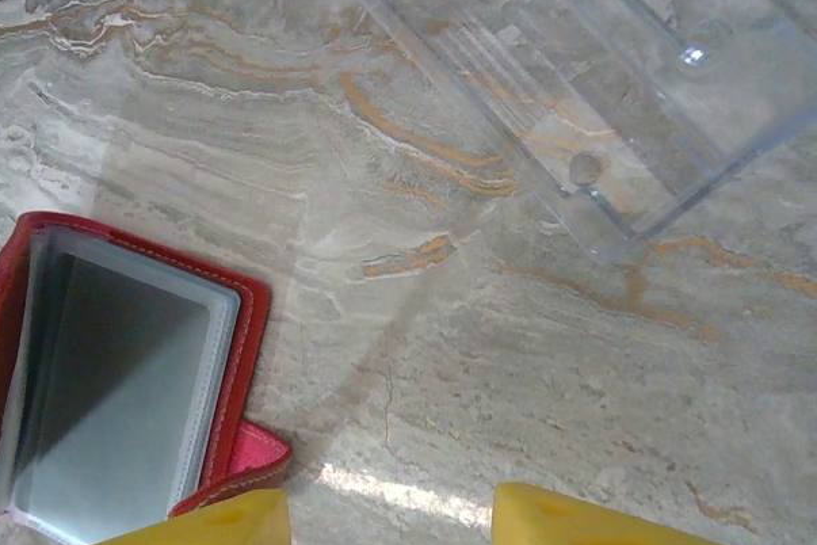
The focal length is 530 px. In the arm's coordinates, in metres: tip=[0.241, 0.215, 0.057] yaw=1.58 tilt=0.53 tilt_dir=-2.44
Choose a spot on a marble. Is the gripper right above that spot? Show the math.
Marble: at (451, 351)
Where the gripper would land: (450, 443)
Gap right in the image ~ 0.001 m
Gap up in the image ~ 0.024 m
Image right, in the arm's axes = (cos(yaw), sin(yaw)) = (cos(1.58), sin(1.58)) = (-0.009, 1.000)
Image up, in the arm's axes = (-sin(yaw), cos(yaw)) = (-1.000, -0.009)
Move = gap right * image right + gap up * image up = 0.001 * (-0.009, 1.000) + 0.024 * (-1.000, -0.009) = (-0.024, 0.001) m
Target = tip + move = (0.241, 0.215) + (-0.024, 0.001) = (0.217, 0.216) m
Length of the move = sqrt((-0.024)**2 + 0.001**2) = 0.024 m
Lined up (within 0.02 m)? 0.024 >= 0.02, so no
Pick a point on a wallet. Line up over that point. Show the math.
Wallet: at (99, 392)
Where the gripper would land: (450, 443)
Gap right in the image ~ -0.109 m
Gap up in the image ~ 0.009 m
Image right, in the arm's axes = (cos(yaw), sin(yaw)) = (cos(1.58), sin(1.58)) = (-0.009, 1.000)
Image up, in the arm's axes = (-sin(yaw), cos(yaw)) = (-1.000, -0.009)
Move = gap right * image right + gap up * image up = -0.109 * (-0.009, 1.000) + 0.009 * (-1.000, -0.009) = (-0.008, -0.109) m
Target = tip + move = (0.241, 0.215) + (-0.008, -0.109) = (0.233, 0.106) m
Length of the move = sqrt((-0.008)**2 + (-0.109)**2) = 0.109 m
Lined up to begin with (within 0.02 m)? 0.109 >= 0.02, so no
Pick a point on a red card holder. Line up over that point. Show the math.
Red card holder: at (245, 458)
Where the gripper would land: (450, 443)
Gap right in the image ~ -0.060 m
Gap up in the image ~ -0.008 m
Image right, in the arm's axes = (cos(yaw), sin(yaw)) = (cos(1.58), sin(1.58)) = (-0.009, 1.000)
Image up, in the arm's axes = (-sin(yaw), cos(yaw)) = (-1.000, -0.009)
Move = gap right * image right + gap up * image up = -0.060 * (-0.009, 1.000) + (-0.008) * (-1.000, -0.009) = (0.009, -0.060) m
Target = tip + move = (0.241, 0.215) + (0.009, -0.060) = (0.250, 0.155) m
Length of the move = sqrt(0.009**2 + (-0.060)**2) = 0.061 m
Lined up to begin with (within 0.02 m)? 0.061 >= 0.02, so no
